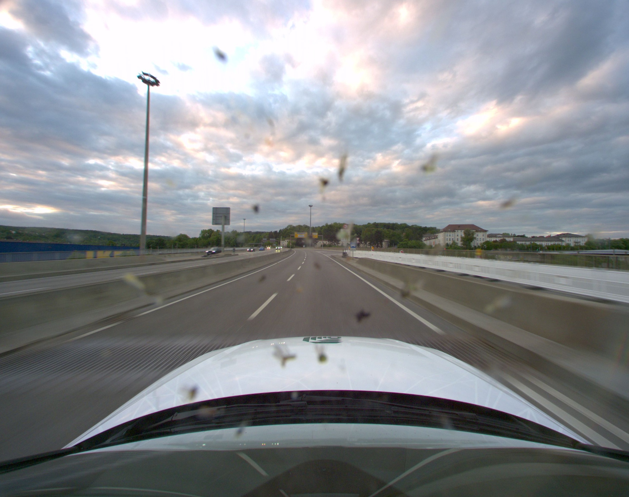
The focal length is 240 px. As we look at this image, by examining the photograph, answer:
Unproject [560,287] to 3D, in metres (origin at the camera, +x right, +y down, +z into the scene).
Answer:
(9.22, 1.53, 8.97)

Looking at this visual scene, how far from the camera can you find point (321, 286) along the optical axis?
369 inches

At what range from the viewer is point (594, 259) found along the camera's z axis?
14.1 meters

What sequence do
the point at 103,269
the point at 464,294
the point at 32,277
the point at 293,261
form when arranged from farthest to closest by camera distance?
the point at 293,261 > the point at 103,269 > the point at 32,277 > the point at 464,294

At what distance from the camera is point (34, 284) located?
9857 millimetres

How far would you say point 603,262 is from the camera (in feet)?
44.5

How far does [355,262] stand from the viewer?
20.6 metres

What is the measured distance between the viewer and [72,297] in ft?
17.6

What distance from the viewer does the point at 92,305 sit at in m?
5.78

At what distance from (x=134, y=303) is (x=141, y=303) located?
0.57 feet

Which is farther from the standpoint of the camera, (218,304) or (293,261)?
(293,261)

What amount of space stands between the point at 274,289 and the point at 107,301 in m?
4.73

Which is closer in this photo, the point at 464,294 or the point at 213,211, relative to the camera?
the point at 464,294

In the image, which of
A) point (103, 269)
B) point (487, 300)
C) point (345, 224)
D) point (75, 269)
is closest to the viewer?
point (487, 300)

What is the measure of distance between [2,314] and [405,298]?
28.5 ft

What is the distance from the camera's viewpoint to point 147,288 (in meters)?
7.65

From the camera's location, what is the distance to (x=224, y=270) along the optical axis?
13.9 meters

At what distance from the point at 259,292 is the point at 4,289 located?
9.21 m

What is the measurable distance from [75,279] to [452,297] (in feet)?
52.6

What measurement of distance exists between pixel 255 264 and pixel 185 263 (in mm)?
7514

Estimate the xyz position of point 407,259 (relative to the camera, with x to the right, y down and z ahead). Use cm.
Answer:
(776, 110, 2068)

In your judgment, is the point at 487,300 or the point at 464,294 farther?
the point at 464,294

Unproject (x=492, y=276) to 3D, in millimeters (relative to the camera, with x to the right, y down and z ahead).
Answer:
(9028, 1506, 12260)
